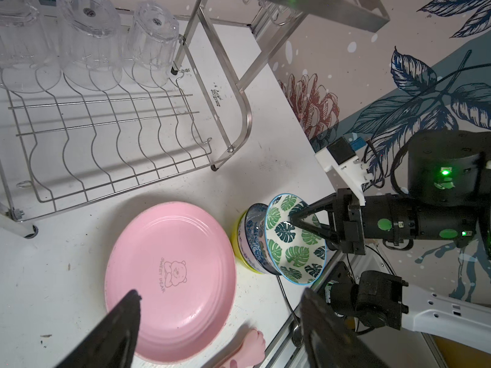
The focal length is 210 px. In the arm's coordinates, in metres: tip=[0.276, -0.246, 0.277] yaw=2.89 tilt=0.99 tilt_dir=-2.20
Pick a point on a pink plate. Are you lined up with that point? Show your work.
Pink plate: at (172, 258)
Going straight down, the gripper lands at: (127, 286)
Gap right in the image ≈ 0.056 m
Gap up in the image ≈ 0.036 m
Image right, in the arm's axes = (cos(yaw), sin(yaw)) = (cos(2.89), sin(2.89)) = (-0.969, 0.249)
Image up, in the arm's axes = (-sin(yaw), cos(yaw)) = (-0.249, -0.969)
Move = gap right × image right + gap up × image up = 0.056 × (-0.969, 0.249) + 0.036 × (-0.249, -0.969) = (-0.063, -0.021) m
New position = tip + move = (0.276, -0.246) + (-0.063, -0.021) = (0.213, -0.267) m
Length of the move = √((-0.063)² + (-0.021)²) = 0.066 m
Lined up (within 0.02 m)? 0.066 ≥ 0.02, so no
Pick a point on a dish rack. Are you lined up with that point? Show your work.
Dish rack: at (82, 146)
Going straight down, the gripper lands at: (127, 286)
Gap right in the image ≈ -0.099 m
Gap up in the image ≈ 0.189 m
Image right, in the arm's axes = (cos(yaw), sin(yaw)) = (cos(2.89), sin(2.89)) = (-0.969, 0.249)
Image up, in the arm's axes = (-sin(yaw), cos(yaw)) = (-0.249, -0.969)
Move = gap right × image right + gap up × image up = -0.099 × (-0.969, 0.249) + 0.189 × (-0.249, -0.969) = (0.049, -0.208) m
New position = tip + move = (0.276, -0.246) + (0.049, -0.208) = (0.325, -0.454) m
Length of the move = √(0.049² + (-0.208)²) = 0.214 m
Lined up (within 0.02 m)? 0.214 ≥ 0.02, so no
